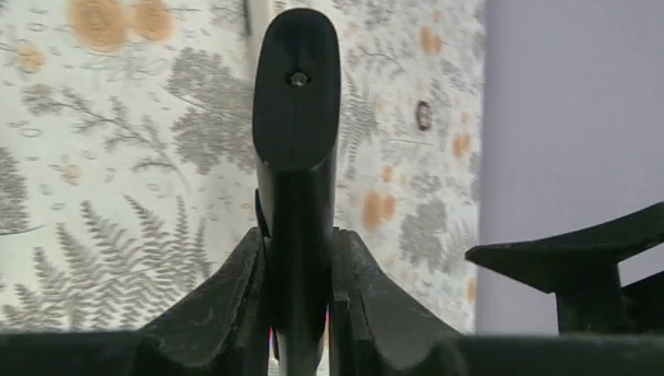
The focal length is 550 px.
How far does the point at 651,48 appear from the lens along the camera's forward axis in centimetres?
82.6

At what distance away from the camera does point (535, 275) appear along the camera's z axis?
0.361 metres

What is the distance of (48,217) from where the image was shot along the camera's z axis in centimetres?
29.7

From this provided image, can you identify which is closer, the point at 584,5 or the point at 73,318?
the point at 73,318

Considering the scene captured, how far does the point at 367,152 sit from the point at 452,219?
0.276m

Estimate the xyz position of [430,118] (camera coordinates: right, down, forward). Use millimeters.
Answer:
(134, -95, 745)

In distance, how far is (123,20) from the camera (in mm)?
332

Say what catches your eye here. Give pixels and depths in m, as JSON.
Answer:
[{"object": "remote", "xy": [295, 142], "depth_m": 0.086}]

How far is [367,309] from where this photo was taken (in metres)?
0.088

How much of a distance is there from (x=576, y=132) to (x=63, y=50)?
789mm

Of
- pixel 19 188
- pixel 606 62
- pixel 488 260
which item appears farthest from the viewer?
pixel 606 62

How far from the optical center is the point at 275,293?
11.2 cm

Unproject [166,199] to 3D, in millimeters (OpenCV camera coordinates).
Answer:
(-113, 8, 366)

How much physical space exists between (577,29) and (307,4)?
1.892 ft

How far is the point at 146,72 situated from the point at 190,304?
29.2 cm

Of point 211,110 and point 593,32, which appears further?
point 593,32

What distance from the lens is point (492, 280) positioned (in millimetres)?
924

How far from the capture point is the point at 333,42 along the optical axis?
93 mm
